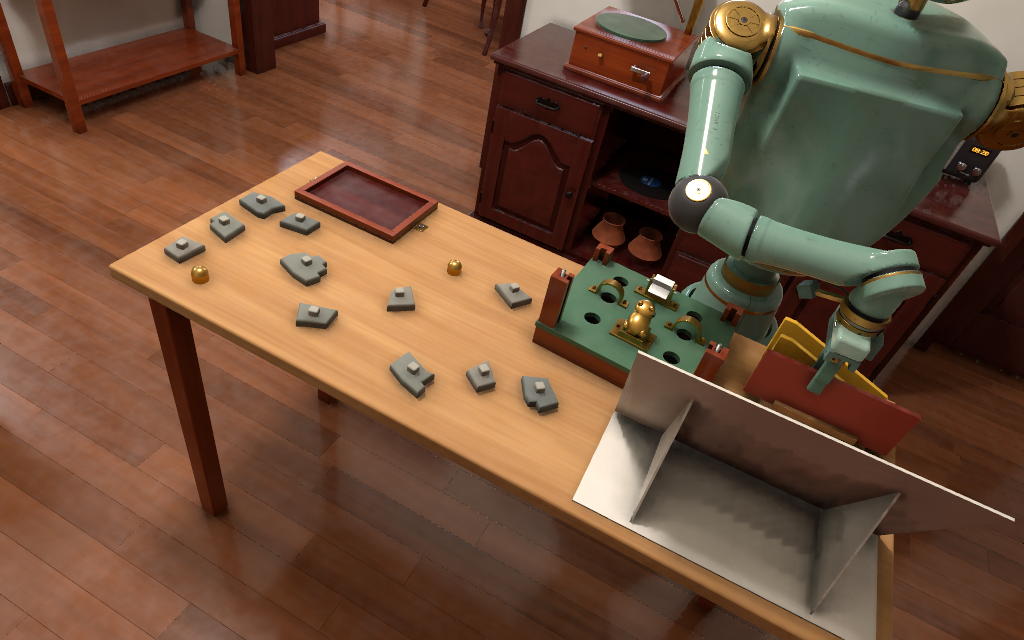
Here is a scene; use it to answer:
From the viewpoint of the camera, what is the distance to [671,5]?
2.375m

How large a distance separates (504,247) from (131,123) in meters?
2.384

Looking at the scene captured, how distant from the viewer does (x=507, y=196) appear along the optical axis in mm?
2548

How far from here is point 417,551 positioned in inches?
64.23

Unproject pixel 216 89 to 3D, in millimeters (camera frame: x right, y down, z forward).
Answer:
(-1480, -1155, 3232)

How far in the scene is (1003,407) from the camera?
8.144 ft

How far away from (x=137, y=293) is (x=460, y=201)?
1.328m

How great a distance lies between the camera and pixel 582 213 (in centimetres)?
254.0

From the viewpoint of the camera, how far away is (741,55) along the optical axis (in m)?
1.035

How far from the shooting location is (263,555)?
1554mm

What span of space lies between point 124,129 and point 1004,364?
12.609ft

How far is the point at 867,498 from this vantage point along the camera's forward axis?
0.825 metres

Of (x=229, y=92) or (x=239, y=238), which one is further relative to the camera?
(x=229, y=92)

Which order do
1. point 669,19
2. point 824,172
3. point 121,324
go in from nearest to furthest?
1. point 824,172
2. point 121,324
3. point 669,19

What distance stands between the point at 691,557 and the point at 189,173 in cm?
255.6

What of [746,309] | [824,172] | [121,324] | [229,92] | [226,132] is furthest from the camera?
[229,92]

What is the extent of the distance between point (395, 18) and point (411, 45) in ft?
1.549

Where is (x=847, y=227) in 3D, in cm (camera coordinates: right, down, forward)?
(61.9, -17.1, 119.0)

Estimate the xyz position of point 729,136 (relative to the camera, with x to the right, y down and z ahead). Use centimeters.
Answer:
(34.5, -29.1, 102.2)

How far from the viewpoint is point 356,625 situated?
1.475 metres

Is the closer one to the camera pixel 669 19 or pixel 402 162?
pixel 669 19

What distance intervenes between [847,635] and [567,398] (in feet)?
1.606

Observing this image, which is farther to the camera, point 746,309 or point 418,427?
point 746,309
